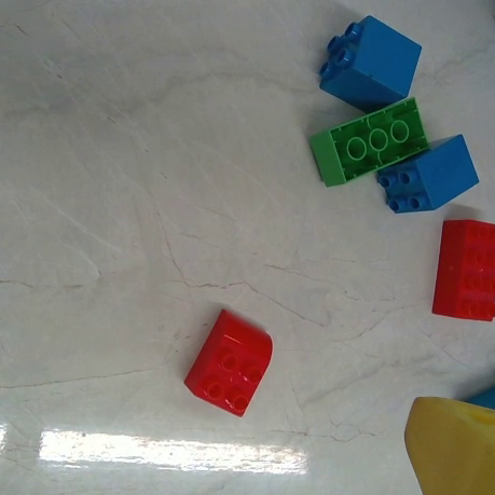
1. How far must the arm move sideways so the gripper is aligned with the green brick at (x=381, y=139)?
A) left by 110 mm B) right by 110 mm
B) right by 110 mm
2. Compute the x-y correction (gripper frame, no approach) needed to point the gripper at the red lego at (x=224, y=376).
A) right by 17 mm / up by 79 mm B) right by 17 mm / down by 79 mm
B) right by 17 mm / down by 79 mm
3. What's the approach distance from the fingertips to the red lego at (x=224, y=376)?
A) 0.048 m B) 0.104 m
B) 0.104 m
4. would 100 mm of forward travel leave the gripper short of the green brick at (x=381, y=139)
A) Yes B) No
A) Yes
